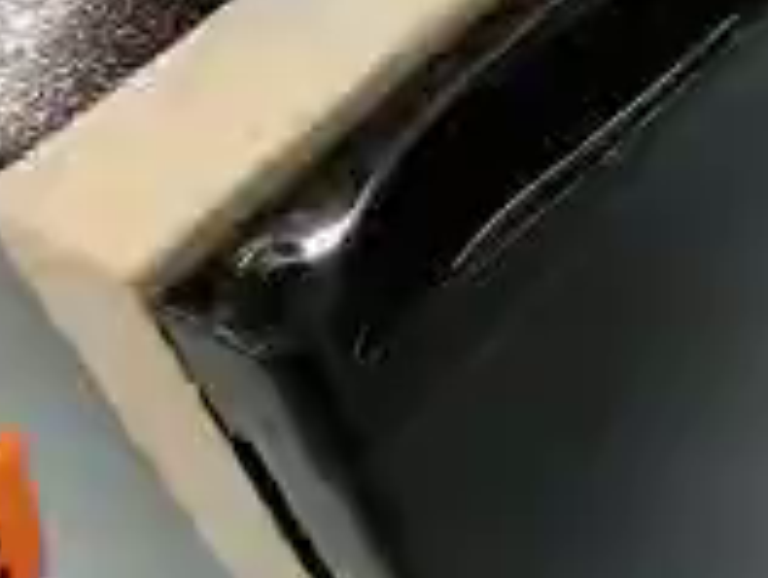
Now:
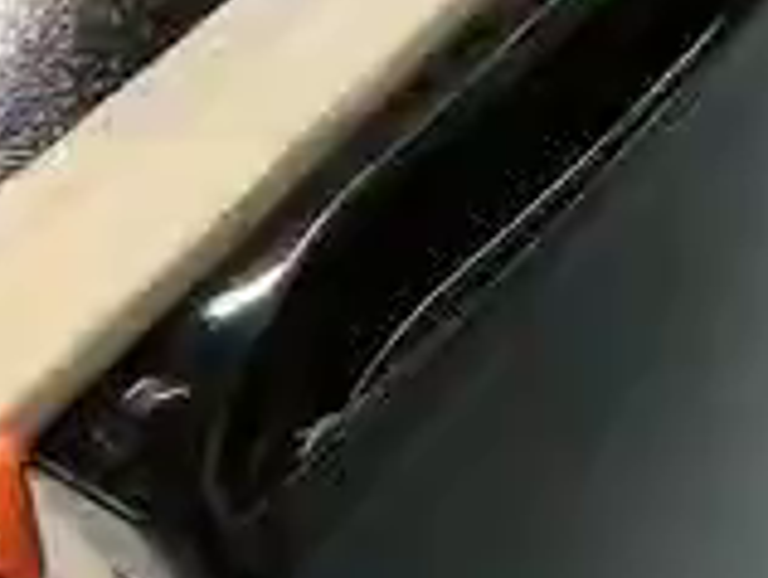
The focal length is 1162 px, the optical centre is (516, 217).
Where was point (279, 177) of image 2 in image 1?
[384, 77]
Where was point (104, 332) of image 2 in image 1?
[226, 206]
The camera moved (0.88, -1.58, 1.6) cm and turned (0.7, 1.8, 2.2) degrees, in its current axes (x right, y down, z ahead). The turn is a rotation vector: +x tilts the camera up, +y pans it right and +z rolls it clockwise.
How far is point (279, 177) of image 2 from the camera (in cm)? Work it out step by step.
Match in image 1: (384, 77)
Lens distortion: small
Without the rotation = (384, 77) rotated by (-0.7, -1.8, -2.2) degrees = (342, 97)
Parallax in y = 97 - 177 = -80 px
Pixels from centre = 97 - 217 = -120 px
Depth = (focal length * move down - pixels from centre * move ahead) / parallax = (1162 * (-1.58) - (-120) * 1.6) / (-80) = (-1835.96 - (-192)) / (-80) = -1643.96 / (-80) = 20.5 cm
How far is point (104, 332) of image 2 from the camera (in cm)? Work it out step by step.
Match in image 1: (226, 206)
Lens distortion: small
Without the rotation = (226, 206) rotated by (-0.7, -1.8, -2.2) degrees = (187, 232)
Parallax in y = 232 - 332 = -100 px
Pixels from centre = 232 - 217 = 15 px
Depth = (focal length * move down - pixels from centre * move ahead) / parallax = (1162 * (-1.58) - 15 * 1.6) / (-100) = (-1835.96 - 24) / (-100) = -1859.96 / (-100) = 18.6 cm
